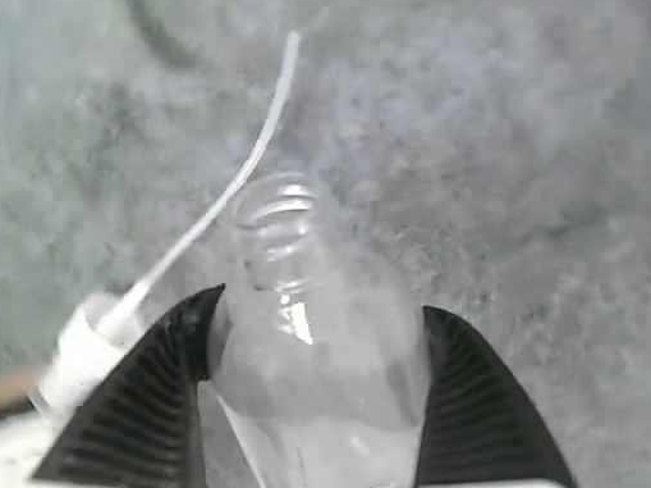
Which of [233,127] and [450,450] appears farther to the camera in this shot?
[233,127]

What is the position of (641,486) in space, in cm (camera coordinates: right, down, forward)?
(13.2, 10.1, 24.1)

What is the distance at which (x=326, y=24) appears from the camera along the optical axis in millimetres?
171

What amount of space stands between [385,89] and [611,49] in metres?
0.071

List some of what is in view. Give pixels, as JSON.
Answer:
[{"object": "clear bottle", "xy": [302, 363]}]

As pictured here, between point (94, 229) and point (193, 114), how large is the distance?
52 mm

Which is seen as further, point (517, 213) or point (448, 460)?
point (517, 213)

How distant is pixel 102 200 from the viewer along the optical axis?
0.622ft

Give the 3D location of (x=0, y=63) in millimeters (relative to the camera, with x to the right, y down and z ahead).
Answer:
(-96, -54, 172)

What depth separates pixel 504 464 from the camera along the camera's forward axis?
0.280ft

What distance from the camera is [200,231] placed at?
7.66 inches

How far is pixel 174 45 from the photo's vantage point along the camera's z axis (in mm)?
172

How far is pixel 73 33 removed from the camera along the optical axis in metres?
0.170

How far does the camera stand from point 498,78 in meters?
0.178

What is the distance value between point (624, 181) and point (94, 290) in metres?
0.184

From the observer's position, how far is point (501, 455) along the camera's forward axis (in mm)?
87

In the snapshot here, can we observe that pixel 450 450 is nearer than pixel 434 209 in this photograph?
Yes

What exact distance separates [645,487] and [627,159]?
143 millimetres
